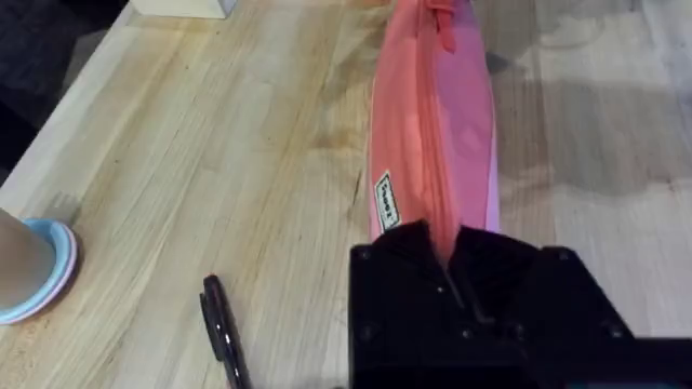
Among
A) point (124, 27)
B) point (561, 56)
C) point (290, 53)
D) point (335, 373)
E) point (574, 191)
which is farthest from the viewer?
point (124, 27)

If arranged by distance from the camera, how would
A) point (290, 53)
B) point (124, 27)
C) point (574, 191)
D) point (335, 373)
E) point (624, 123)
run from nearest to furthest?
point (335, 373), point (574, 191), point (624, 123), point (290, 53), point (124, 27)

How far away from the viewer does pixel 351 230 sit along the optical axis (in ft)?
0.915

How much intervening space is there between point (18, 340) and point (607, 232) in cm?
40.1

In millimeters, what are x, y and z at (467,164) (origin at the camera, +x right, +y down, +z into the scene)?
(67, -18, 211)

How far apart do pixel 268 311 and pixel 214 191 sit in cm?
11.0

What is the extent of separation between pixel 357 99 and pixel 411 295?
0.248 meters

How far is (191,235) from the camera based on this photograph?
295mm

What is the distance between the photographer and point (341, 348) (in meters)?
0.240

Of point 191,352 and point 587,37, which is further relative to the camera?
point 587,37

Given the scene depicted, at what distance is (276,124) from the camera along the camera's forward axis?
34.0cm

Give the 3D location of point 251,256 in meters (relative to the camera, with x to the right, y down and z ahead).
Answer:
(-0.065, 0.041, 0.280)

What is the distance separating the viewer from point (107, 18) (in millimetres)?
1934

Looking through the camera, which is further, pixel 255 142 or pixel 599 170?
pixel 255 142

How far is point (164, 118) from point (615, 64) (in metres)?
0.391

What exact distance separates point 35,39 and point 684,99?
8.222ft

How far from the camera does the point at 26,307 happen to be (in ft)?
0.879

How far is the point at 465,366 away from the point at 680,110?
12.30 inches

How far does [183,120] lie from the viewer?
35.7 cm

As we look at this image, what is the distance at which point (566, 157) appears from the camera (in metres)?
0.285

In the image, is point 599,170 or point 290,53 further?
point 290,53

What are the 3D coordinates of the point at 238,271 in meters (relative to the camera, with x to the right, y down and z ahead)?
(-0.073, 0.051, 0.275)

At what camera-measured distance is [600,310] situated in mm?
113
